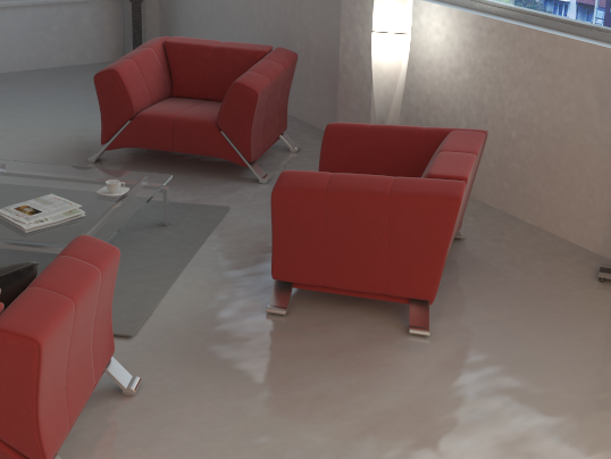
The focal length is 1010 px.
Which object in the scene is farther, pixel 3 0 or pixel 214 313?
pixel 3 0

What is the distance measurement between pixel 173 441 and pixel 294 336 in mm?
959

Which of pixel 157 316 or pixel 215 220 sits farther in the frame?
pixel 215 220

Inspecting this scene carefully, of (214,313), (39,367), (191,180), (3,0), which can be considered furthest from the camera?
(3,0)

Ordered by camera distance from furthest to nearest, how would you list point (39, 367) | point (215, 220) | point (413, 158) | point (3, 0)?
point (3, 0) → point (215, 220) → point (413, 158) → point (39, 367)

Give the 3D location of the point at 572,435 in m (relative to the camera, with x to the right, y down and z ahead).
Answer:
(1.08, 0.83, 4.08)

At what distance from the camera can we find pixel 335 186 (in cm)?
477

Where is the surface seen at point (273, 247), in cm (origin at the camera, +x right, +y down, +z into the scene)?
(-16, 8, 499)

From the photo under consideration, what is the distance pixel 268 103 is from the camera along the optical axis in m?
6.84

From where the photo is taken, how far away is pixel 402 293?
16.0 feet

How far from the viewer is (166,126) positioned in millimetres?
6723

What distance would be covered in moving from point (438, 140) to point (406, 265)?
0.98 m

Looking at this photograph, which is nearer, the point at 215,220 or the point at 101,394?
the point at 101,394

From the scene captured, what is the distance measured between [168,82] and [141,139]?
67 centimetres

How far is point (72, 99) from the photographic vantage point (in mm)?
8495

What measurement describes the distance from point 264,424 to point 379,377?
0.61 meters

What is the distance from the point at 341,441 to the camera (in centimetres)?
403

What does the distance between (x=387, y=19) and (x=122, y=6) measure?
4.16 metres

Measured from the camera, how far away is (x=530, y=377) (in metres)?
4.49

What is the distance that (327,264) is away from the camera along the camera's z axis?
4.94m

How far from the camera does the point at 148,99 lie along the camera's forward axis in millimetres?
6977

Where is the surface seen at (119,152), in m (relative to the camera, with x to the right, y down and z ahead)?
(-1.31, -0.55, 7.24)

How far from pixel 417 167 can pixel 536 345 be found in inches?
50.0
